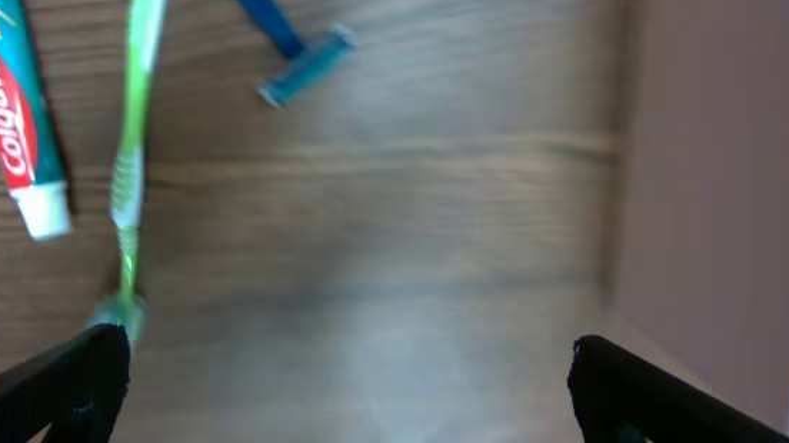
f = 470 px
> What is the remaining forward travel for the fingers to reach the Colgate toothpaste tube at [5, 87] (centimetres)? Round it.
11 cm
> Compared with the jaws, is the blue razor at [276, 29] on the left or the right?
Left
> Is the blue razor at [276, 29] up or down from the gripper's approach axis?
Up
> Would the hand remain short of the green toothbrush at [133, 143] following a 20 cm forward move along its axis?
No
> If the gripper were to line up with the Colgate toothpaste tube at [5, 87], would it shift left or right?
Left
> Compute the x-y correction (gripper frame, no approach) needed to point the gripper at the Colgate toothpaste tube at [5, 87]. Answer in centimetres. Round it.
14 cm to the left; 3 cm up
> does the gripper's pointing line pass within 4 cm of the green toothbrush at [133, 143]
No
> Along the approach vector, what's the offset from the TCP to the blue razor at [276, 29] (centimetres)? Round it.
14 cm
